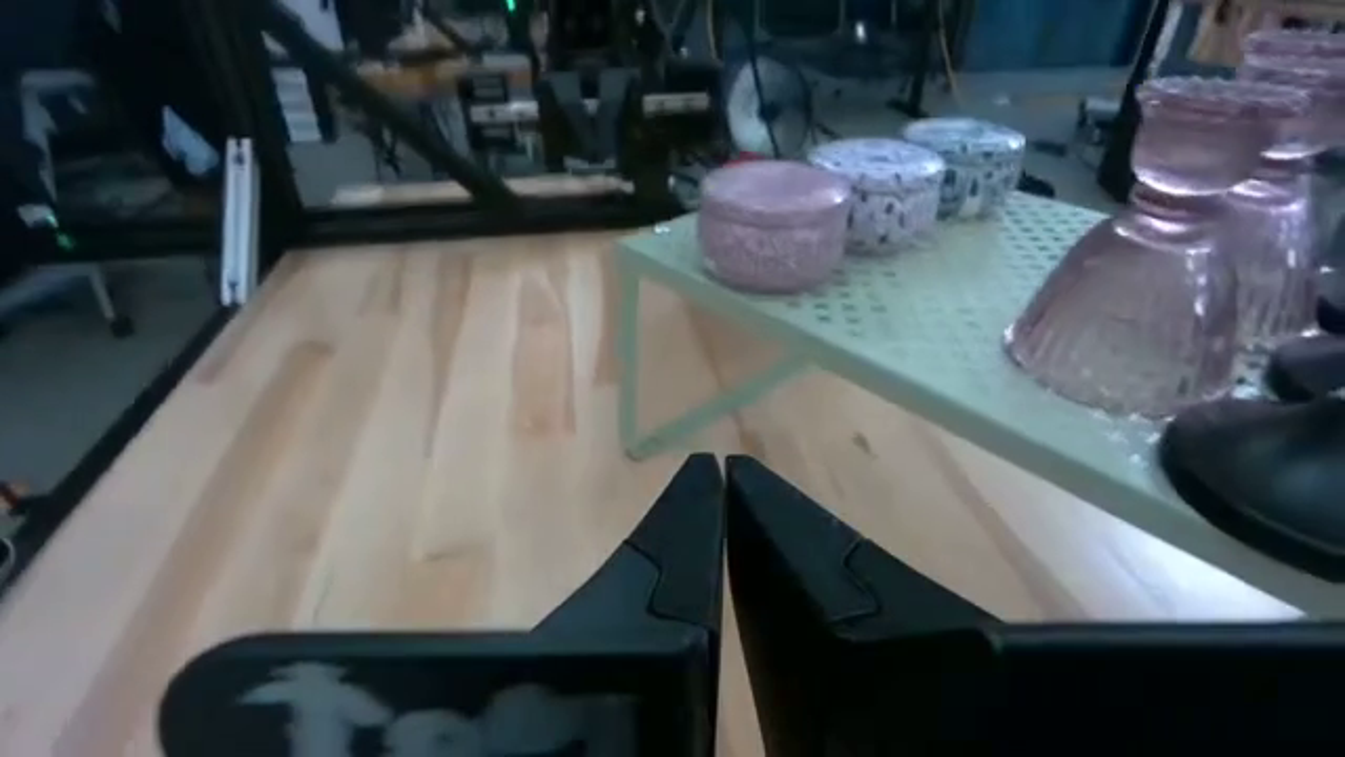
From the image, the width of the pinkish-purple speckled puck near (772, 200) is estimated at fifty-nine millimetres.
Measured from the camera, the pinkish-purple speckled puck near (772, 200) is two hundred sixty-five millimetres away.
